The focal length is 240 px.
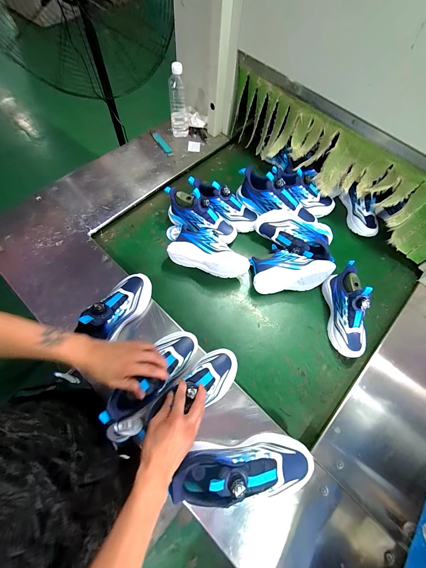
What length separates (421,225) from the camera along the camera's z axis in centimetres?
66.3

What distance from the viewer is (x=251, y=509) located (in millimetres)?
481

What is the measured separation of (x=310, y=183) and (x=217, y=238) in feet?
1.160

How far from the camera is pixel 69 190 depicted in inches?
30.29

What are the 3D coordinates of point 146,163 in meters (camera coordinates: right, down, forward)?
(-0.229, -0.413, 0.830)

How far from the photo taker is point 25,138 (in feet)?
5.705

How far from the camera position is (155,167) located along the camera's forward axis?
2.728 ft

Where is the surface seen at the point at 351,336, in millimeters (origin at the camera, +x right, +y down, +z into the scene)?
(357, 134, 622)

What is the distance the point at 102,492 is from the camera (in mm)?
395

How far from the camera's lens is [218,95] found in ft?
2.646

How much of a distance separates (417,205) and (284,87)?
48.0 cm

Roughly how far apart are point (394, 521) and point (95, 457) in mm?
624

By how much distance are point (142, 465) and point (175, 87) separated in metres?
0.976

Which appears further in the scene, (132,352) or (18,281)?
(18,281)

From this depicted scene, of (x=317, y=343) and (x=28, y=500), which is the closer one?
(x=28, y=500)

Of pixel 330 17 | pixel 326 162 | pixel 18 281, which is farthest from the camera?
pixel 330 17

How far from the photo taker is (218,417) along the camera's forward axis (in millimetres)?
534

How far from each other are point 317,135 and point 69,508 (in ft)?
3.113

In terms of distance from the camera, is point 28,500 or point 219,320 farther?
point 219,320

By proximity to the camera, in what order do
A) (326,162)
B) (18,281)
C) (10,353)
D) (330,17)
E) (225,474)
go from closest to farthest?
(10,353) < (225,474) < (18,281) < (326,162) < (330,17)

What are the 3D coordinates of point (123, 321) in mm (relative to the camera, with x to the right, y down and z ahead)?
(-206, 86, 561)

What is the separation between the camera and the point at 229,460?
0.418 m

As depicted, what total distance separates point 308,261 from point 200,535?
46.53 inches
